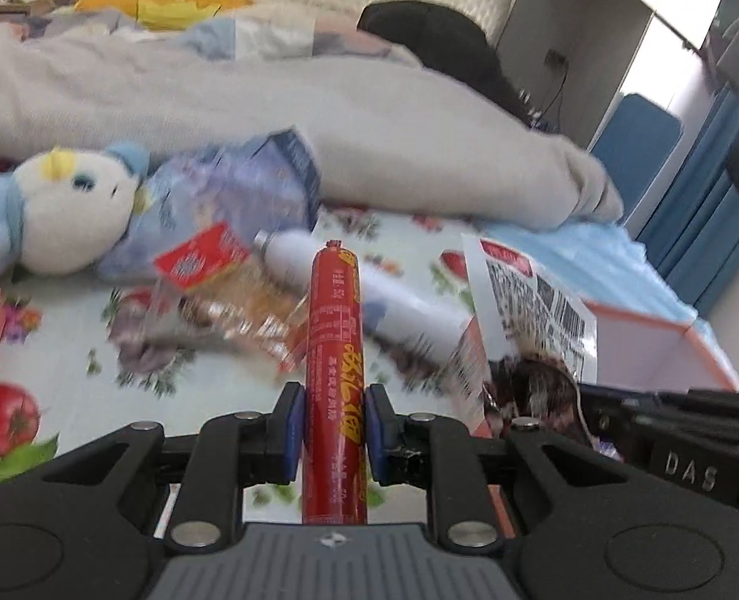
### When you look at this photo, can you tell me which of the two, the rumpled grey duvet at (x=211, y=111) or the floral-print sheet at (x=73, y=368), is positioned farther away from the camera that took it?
rumpled grey duvet

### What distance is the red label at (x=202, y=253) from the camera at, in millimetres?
434

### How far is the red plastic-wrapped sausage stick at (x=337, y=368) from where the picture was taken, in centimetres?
16.1

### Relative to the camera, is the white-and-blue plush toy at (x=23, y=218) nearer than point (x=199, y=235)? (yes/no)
Yes.

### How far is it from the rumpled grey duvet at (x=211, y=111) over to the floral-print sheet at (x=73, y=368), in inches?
16.5

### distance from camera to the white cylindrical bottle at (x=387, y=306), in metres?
0.459

